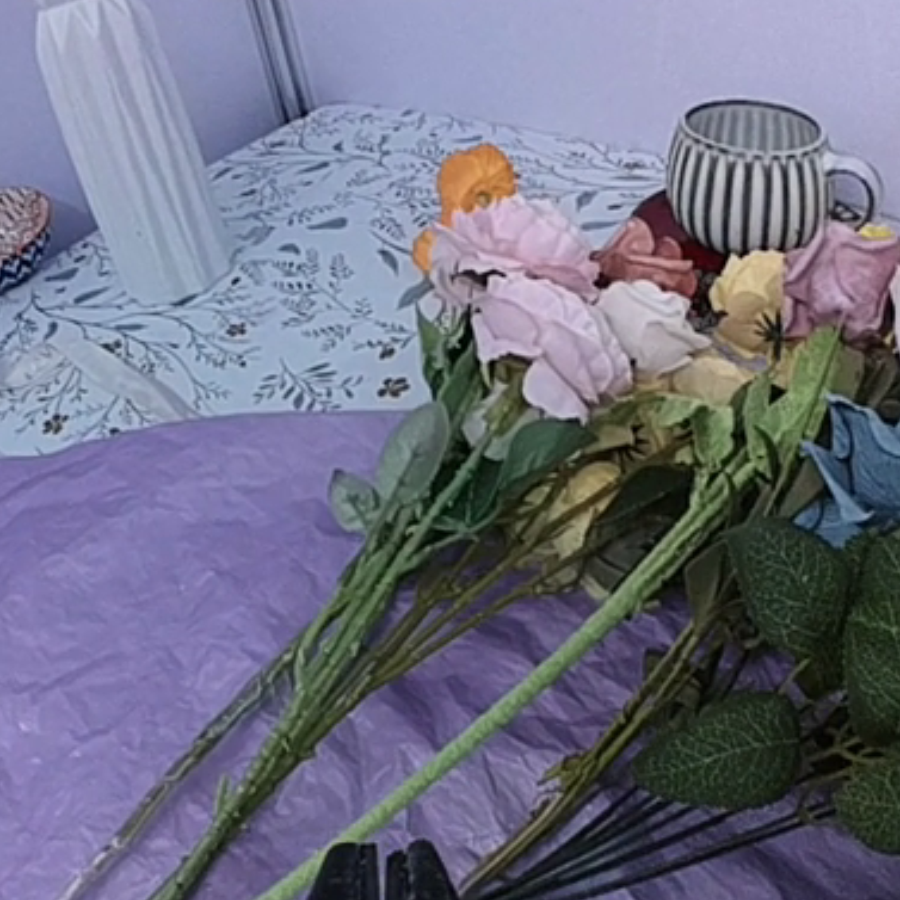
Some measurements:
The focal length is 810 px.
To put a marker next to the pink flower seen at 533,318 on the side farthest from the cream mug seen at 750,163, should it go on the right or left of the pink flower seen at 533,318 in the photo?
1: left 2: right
1
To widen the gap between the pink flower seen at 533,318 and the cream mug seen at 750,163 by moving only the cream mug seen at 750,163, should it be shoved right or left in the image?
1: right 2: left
1
